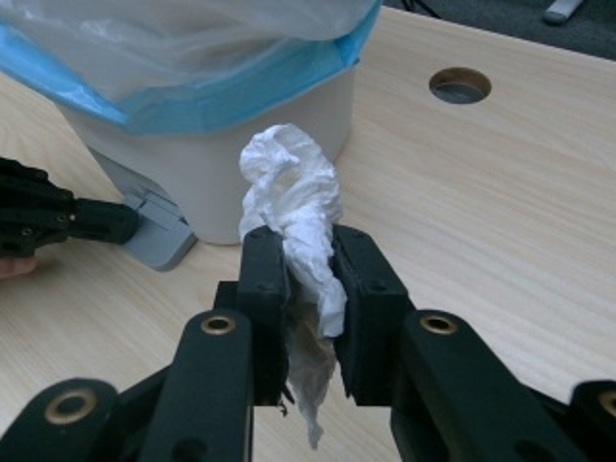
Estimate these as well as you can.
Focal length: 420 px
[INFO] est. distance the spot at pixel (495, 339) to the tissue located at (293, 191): 0.183 m.
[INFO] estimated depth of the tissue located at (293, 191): 0.120 m.
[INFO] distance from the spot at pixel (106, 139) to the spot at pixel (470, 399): 0.229 m.
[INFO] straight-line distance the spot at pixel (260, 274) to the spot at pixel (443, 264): 0.215 m.
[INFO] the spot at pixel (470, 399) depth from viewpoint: 0.057 m.
